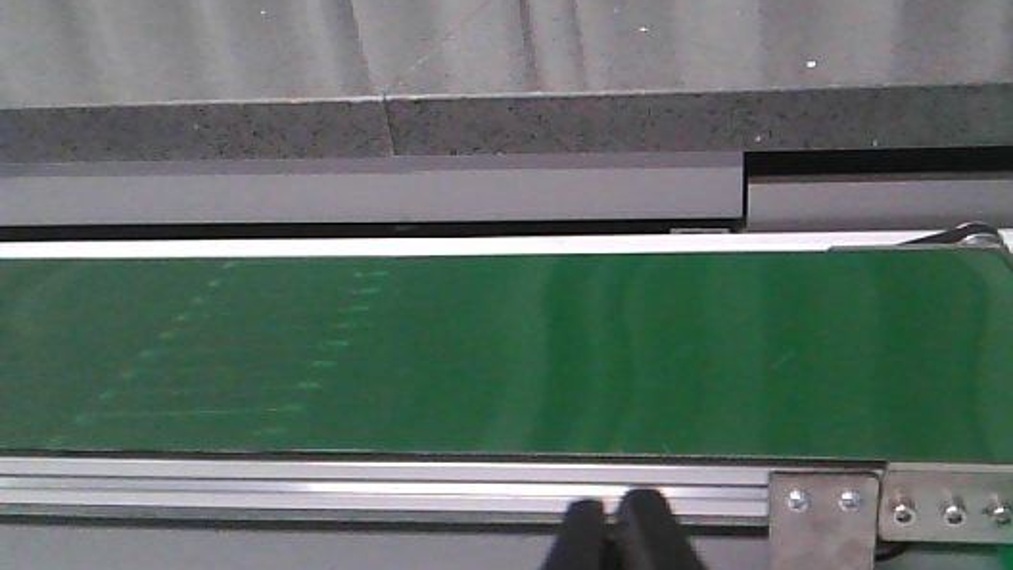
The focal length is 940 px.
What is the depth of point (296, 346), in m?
0.38
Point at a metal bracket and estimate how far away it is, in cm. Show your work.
Location: (820, 511)
Edges: (770, 553), (873, 553)
Apparent size = 873 − 770 = 103 px
True size ≈ 3.3 cm
Depth = focal length × true size / apparent size = 940 × 3.3 / 103 = 30.1 cm
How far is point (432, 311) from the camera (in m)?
0.39
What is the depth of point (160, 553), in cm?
38.0
